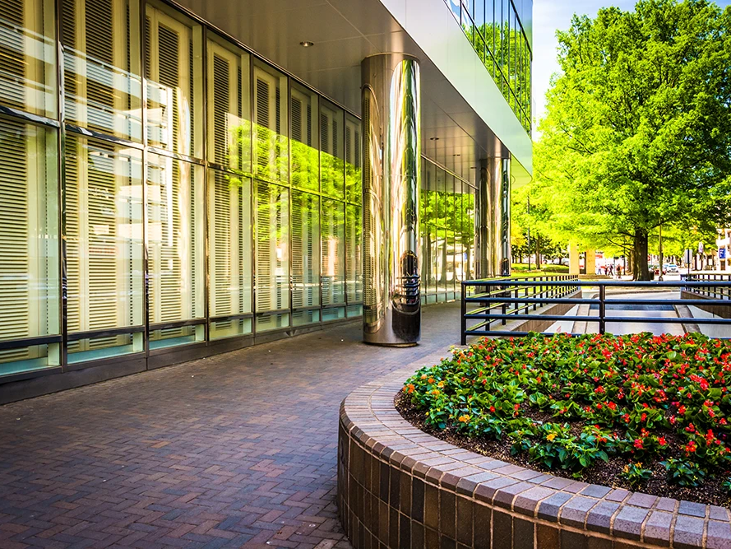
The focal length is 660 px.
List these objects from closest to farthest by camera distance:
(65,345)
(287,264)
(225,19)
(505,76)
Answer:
(65,345) → (225,19) → (287,264) → (505,76)

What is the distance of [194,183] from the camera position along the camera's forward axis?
36.7 ft

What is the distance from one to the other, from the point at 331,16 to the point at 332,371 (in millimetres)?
5608

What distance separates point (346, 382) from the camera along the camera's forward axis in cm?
874

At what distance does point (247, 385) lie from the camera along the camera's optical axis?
8.60 meters

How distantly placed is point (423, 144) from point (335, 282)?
6.99m

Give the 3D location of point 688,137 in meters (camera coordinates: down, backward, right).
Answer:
(-5.89, -28.35, 13.86)

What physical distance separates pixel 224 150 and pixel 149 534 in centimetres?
900

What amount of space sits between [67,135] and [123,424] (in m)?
4.15

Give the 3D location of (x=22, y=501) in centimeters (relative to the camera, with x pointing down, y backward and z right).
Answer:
(153, -448, -231)

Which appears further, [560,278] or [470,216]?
[470,216]

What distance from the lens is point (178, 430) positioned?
632cm

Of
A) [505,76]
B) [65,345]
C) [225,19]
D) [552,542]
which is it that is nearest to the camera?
[552,542]

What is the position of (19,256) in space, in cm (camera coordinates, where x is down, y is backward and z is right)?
(-22, -796, -415)

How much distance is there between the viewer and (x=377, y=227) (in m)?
12.0

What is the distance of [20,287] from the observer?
7948mm

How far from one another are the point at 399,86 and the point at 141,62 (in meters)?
4.48

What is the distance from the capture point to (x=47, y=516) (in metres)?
4.22

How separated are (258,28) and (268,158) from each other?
2.78 m

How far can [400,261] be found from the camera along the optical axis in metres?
12.0

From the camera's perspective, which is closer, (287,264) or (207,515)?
(207,515)

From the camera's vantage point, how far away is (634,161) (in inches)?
1121

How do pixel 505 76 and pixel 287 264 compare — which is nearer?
pixel 287 264
